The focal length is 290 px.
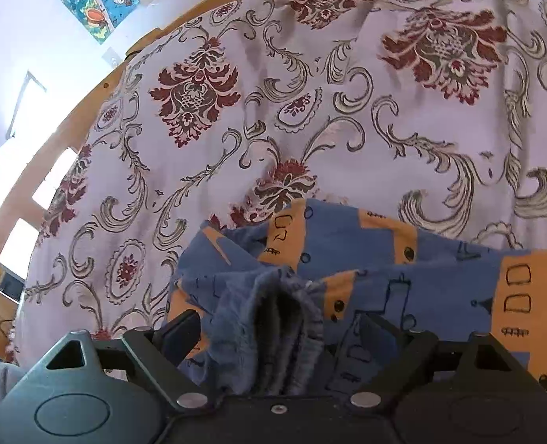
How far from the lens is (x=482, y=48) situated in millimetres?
211

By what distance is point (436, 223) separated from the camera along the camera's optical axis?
0.185 m

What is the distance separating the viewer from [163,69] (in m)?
0.430

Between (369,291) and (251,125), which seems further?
(251,125)

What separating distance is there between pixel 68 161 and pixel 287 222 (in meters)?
0.540

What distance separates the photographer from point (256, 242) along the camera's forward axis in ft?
0.844

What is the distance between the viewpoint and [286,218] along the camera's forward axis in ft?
0.835

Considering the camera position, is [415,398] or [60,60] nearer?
[415,398]

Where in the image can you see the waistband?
(236, 319)

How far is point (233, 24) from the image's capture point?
1.335ft

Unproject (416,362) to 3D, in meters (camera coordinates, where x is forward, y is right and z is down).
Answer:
(0.066, 0.039, 0.037)

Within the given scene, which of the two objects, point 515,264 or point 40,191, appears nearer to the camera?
point 515,264

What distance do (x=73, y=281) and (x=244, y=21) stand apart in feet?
1.557

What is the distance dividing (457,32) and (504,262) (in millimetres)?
268

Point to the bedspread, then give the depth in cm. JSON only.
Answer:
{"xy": [236, 129], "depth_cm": 37.9}

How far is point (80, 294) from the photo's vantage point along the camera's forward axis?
0.314 m

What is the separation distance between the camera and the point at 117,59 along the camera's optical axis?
29.87 inches

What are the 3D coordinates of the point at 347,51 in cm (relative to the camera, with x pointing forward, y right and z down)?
(34.5, 9.9, -23.5)

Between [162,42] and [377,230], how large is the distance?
0.540 metres

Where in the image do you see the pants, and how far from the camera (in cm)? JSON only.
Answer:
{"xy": [453, 288], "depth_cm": 14.2}
